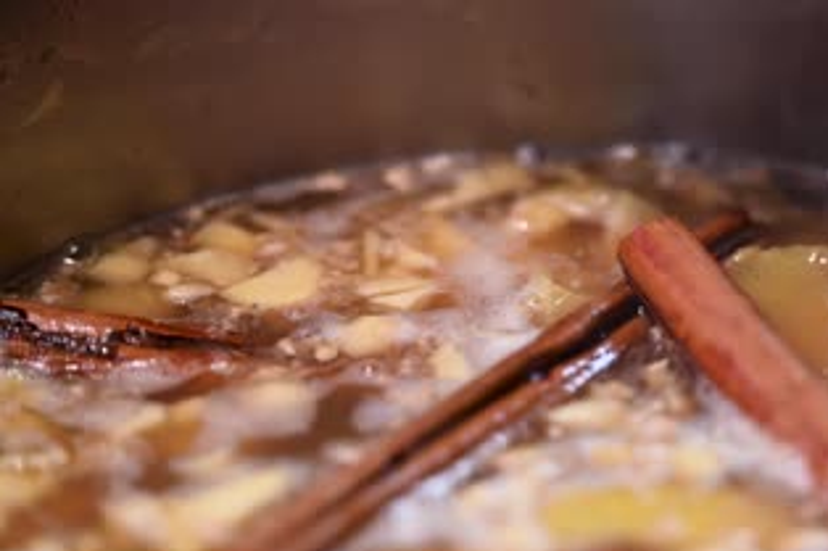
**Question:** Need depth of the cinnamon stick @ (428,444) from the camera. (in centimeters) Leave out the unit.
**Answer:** 23.9

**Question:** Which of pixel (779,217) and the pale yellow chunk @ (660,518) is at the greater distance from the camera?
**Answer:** pixel (779,217)

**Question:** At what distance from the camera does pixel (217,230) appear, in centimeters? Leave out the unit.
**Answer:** 29.9

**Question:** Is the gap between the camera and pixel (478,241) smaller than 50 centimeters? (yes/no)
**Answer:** Yes.

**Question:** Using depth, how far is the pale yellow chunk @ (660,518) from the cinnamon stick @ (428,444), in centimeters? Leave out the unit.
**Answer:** 2.8

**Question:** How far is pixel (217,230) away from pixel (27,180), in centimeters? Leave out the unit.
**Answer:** 2.6

